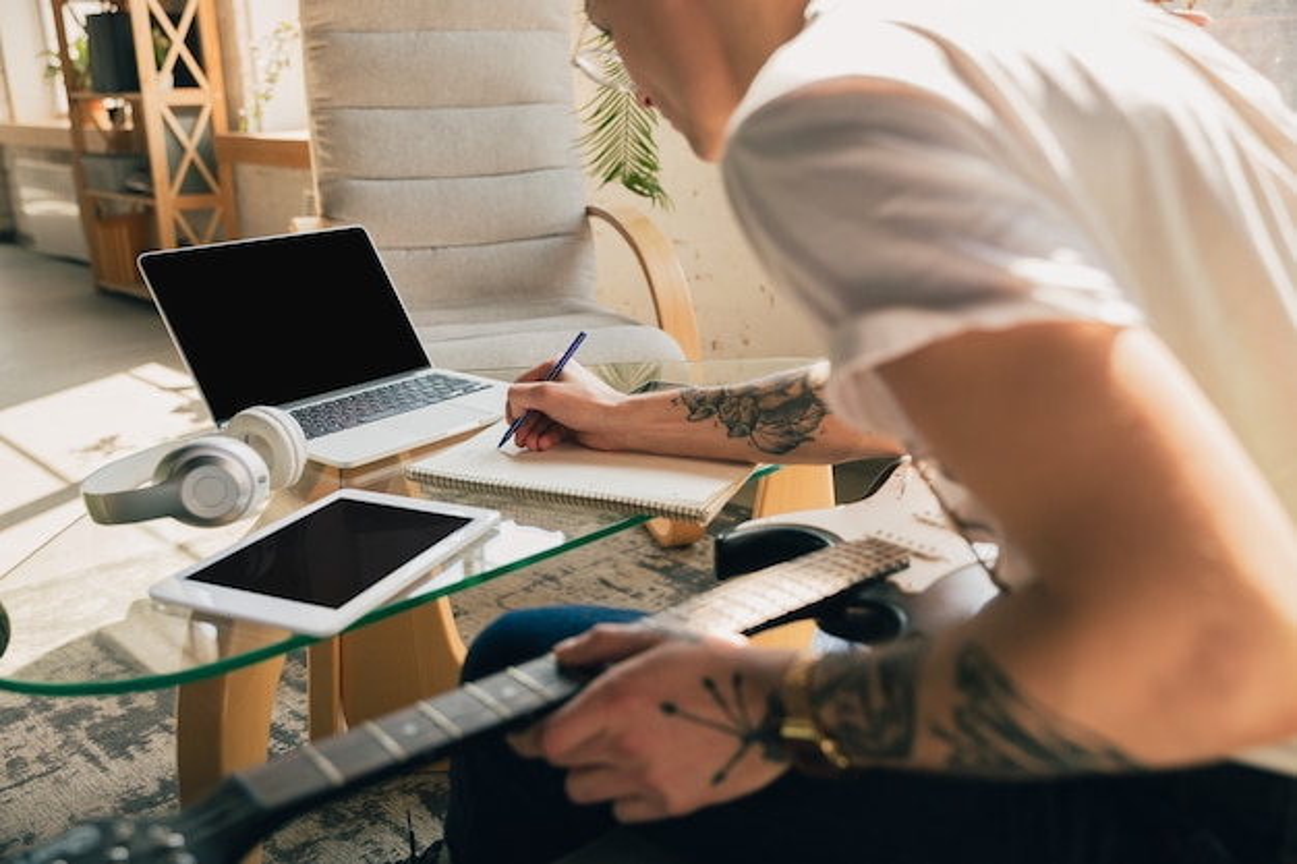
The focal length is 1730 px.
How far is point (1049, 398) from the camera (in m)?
0.841
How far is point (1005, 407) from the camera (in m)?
0.847
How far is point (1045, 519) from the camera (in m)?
0.858
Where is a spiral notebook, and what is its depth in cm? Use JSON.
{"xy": [589, 477], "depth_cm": 133.5}
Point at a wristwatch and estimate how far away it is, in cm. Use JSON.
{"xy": [806, 728], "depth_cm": 96.3}
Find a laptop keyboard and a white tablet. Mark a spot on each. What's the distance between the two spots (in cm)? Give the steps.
Laptop keyboard: pixel (382, 402), depth ≈ 161.0 cm
White tablet: pixel (328, 560), depth ≈ 121.3 cm
Difference across the image ≈ 11.9 cm
Depth difference = 161.0 − 121.3 = 39.7 cm
Total distance = √(difference across the image² + depth difference²) = √(11.9² + 39.7²) = 41.4 cm
